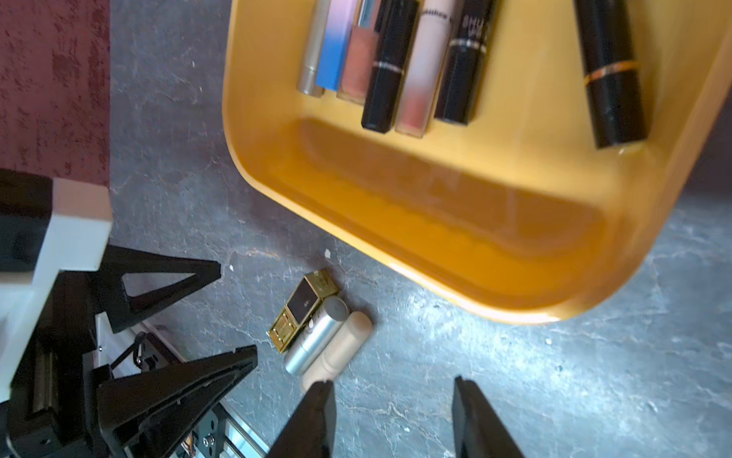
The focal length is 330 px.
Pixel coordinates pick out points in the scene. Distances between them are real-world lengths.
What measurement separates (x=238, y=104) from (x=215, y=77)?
0.154 m

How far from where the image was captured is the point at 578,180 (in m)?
0.161

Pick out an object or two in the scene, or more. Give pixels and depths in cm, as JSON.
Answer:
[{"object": "yellow-orange storage box", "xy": [434, 276], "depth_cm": 15.0}]

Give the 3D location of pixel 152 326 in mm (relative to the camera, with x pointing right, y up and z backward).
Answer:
(-308, -131, -514)

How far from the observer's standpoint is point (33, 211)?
138 millimetres

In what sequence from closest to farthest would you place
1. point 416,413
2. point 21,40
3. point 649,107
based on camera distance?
point 649,107 → point 416,413 → point 21,40

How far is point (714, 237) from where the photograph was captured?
13.6 centimetres

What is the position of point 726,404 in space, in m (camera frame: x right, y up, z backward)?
(0.162, -0.073, -0.141)

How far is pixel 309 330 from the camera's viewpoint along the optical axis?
272 millimetres

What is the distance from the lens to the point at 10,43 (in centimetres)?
47.4

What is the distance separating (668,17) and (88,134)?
2.397 feet

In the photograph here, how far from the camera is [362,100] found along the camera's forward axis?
0.720 ft

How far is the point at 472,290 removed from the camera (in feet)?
0.473

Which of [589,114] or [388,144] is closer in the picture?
[589,114]

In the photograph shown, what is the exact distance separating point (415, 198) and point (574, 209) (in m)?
0.093

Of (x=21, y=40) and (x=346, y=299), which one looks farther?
(x=21, y=40)

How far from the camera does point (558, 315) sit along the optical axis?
11.8 cm

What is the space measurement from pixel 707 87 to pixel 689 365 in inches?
4.97
